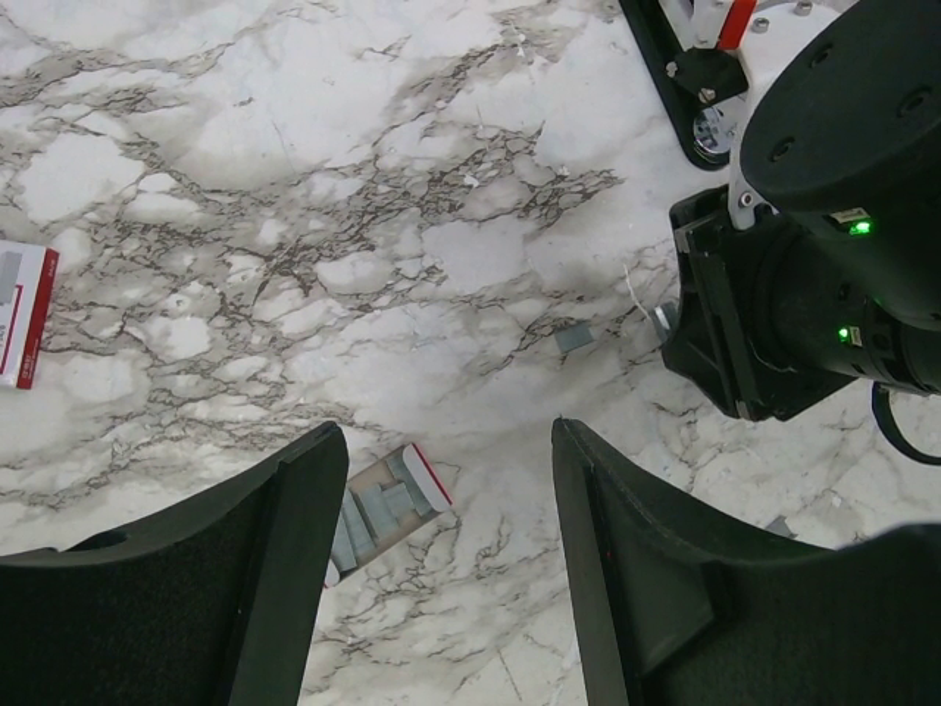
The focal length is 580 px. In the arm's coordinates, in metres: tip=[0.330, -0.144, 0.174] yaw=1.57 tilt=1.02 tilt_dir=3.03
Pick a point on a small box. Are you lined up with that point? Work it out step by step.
Small box: pixel (27, 265)
Where the gripper would land, going straight down: (409, 436)
Gap right in the image ≈ -0.182 m
Gap up in the image ≈ 0.081 m
Image right, in the arm's axes = (cos(yaw), sin(yaw)) = (cos(1.57), sin(1.57)) = (0.001, 1.000)
Image up, in the arm's axes = (-sin(yaw), cos(yaw)) = (-1.000, 0.001)
Move = gap right · image right + gap up · image up = -0.182 · (0.001, 1.000) + 0.081 · (-1.000, 0.001) = (-0.081, -0.182) m
New position = tip + move = (0.330, -0.144) + (-0.081, -0.182) = (0.249, -0.326) m
Distance to move = √((-0.081)² + (-0.182)²) = 0.199 m
Lined up (within 0.02 m)? 0.199 ≥ 0.02, so no
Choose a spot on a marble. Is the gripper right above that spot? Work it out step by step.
Marble: pixel (318, 209)
Where the gripper would land, going straight down: (409, 436)
Gap right in the image ≈ -0.050 m
Gap up in the image ≈ 0.120 m
Image right, in the arm's axes = (cos(yaw), sin(yaw)) = (cos(1.57), sin(1.57)) = (0.001, 1.000)
Image up, in the arm's axes = (-sin(yaw), cos(yaw)) = (-1.000, 0.001)
Move = gap right · image right + gap up · image up = -0.050 · (0.001, 1.000) + 0.120 · (-1.000, 0.001) = (-0.120, -0.050) m
New position = tip + move = (0.330, -0.144) + (-0.120, -0.050) = (0.210, -0.194) m
Distance to move = √((-0.120)² + (-0.050)²) = 0.130 m
Lined up (within 0.02 m)? 0.130 ≥ 0.02, so no
